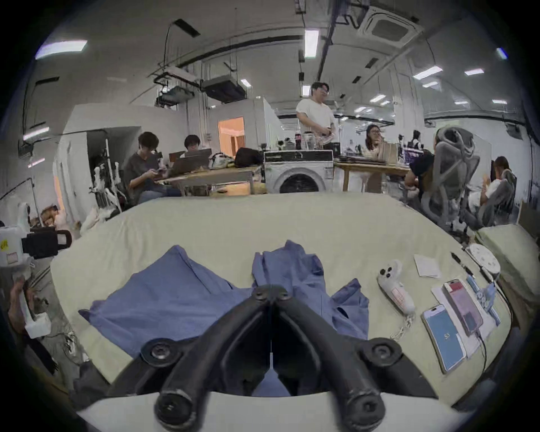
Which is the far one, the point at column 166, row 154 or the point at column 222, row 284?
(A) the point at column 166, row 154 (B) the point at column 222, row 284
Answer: (A)
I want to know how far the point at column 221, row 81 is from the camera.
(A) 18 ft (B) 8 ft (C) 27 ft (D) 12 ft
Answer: (D)
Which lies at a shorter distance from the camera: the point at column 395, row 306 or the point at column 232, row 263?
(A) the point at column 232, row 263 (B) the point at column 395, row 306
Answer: (B)
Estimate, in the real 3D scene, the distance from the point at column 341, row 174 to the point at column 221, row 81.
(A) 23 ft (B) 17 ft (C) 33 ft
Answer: (B)
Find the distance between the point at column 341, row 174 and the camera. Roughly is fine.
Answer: 4 ft
